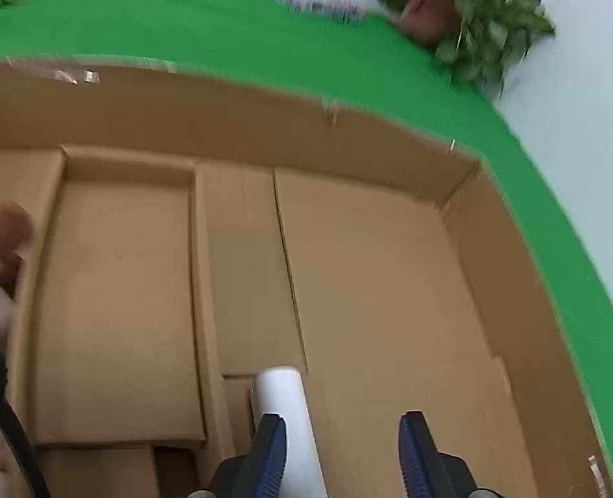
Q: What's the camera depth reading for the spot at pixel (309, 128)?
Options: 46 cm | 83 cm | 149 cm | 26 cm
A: 26 cm
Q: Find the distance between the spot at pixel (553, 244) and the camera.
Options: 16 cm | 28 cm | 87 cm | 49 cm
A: 49 cm
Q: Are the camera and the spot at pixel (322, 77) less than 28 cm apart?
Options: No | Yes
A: No
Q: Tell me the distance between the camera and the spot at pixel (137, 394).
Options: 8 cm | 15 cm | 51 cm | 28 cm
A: 15 cm
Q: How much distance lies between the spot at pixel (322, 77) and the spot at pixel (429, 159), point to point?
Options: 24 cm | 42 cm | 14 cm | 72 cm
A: 24 cm
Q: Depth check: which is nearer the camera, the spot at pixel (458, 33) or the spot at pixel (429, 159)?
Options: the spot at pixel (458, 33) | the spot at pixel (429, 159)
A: the spot at pixel (429, 159)
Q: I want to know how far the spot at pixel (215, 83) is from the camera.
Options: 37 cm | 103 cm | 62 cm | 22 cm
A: 22 cm
